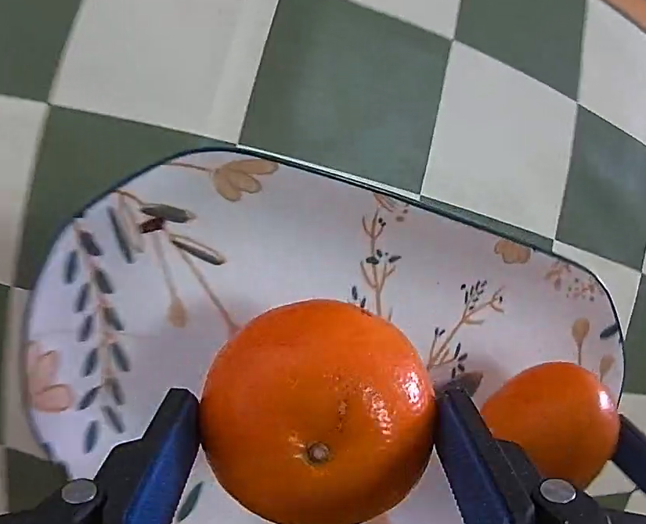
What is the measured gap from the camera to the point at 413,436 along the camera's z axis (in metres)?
0.102

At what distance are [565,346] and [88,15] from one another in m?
0.266

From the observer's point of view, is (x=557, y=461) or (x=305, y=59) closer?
(x=557, y=461)

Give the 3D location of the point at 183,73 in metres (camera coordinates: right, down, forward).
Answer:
(-0.054, -0.074, 0.172)

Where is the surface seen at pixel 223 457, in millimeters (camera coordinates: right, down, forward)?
(-22, 44, 101)

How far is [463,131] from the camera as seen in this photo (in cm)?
20.3

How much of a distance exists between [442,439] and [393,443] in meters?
0.015

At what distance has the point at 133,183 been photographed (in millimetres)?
147

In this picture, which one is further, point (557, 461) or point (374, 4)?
point (374, 4)

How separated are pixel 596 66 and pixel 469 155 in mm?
106

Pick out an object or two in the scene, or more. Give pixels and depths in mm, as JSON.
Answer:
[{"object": "floral plate", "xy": [124, 288], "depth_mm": 166}, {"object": "green-and-cream checked tablecloth", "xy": [351, 84], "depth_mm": 189}]

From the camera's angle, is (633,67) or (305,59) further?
(633,67)

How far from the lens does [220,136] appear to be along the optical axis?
0.587ft

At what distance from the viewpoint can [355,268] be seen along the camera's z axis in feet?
0.618

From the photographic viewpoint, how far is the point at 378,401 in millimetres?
100

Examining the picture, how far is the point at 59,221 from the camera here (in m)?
0.167

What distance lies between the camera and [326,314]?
112 mm
